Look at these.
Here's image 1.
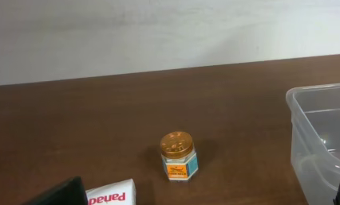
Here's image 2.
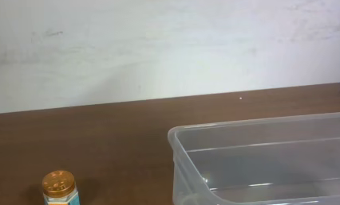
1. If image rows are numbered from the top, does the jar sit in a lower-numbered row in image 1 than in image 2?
yes
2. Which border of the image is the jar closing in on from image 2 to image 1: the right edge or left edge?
right edge
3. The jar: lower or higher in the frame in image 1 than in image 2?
higher
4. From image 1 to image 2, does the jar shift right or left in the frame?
left
